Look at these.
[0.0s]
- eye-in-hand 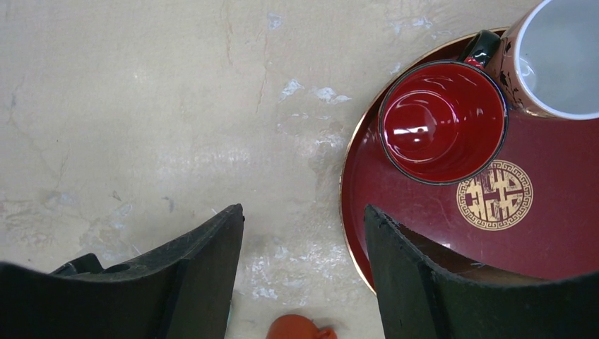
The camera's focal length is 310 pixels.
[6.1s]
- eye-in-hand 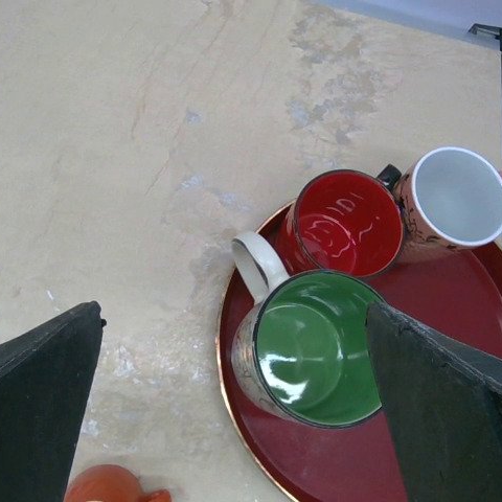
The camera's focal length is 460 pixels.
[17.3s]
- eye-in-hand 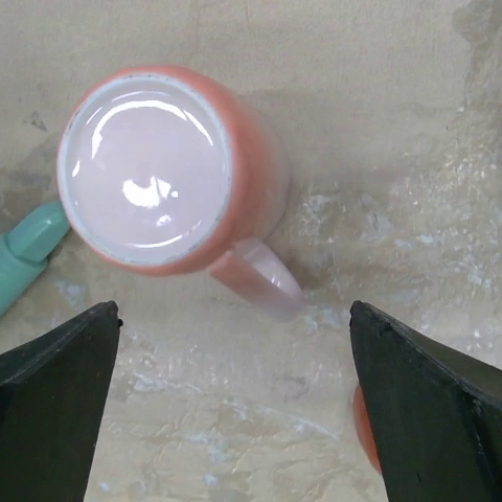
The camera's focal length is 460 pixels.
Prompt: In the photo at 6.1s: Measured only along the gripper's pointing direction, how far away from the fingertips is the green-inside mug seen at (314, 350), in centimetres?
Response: 12.6 centimetres

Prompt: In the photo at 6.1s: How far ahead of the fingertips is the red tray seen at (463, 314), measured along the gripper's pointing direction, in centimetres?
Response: 17.3 centimetres

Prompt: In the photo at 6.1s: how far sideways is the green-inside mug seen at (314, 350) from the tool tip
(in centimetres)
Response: 6.9 centimetres right

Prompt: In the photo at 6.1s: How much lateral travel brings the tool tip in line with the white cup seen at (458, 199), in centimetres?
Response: 19.0 centimetres right

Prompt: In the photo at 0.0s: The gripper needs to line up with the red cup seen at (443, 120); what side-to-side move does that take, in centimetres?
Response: 13.5 centimetres right

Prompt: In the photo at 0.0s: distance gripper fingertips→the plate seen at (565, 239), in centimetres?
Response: 29.7 centimetres

